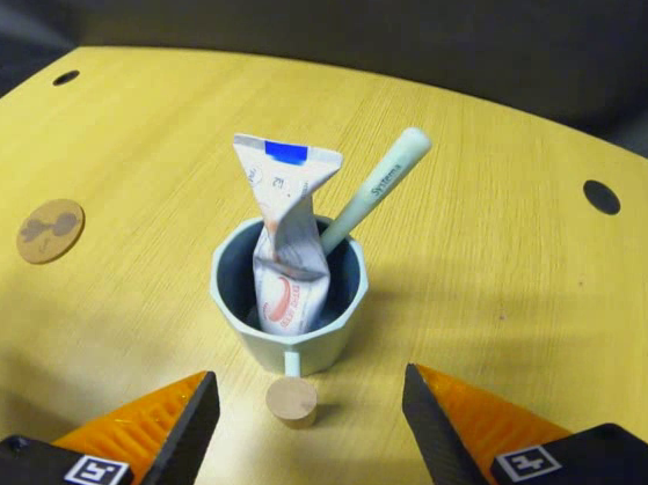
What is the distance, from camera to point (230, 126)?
1.305 feet

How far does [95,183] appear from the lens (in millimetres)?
341

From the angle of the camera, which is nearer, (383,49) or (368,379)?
(368,379)

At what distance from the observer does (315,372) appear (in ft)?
0.779

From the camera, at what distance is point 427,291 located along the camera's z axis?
28.2 centimetres

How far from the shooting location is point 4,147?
0.380 meters

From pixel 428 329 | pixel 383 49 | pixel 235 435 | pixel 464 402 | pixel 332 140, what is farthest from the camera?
pixel 383 49

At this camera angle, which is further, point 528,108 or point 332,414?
point 528,108

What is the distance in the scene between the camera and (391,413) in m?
0.223

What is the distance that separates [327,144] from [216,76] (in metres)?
0.241

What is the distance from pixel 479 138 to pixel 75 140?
1.681 feet

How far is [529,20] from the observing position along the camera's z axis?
1.112 feet

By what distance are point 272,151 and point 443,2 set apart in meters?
0.410

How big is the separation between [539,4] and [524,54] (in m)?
0.090

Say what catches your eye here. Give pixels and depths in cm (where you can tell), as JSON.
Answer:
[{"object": "pale cup", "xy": [321, 351]}, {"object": "round wooden knob", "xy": [292, 398], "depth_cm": 13.9}, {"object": "crumpled toothpaste tube", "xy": [285, 239], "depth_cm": 16.2}, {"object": "toothbrush", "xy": [378, 186], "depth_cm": 15.0}, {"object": "wooden desktop", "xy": [518, 279], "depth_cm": 28.7}, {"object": "round brown coaster", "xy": [51, 229], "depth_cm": 29.7}]

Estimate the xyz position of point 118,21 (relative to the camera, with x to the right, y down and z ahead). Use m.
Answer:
(-0.358, -0.434, 0.462)

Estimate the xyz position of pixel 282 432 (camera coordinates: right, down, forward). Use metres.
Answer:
(-0.026, 0.142, 0.213)

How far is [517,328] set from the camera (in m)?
0.261
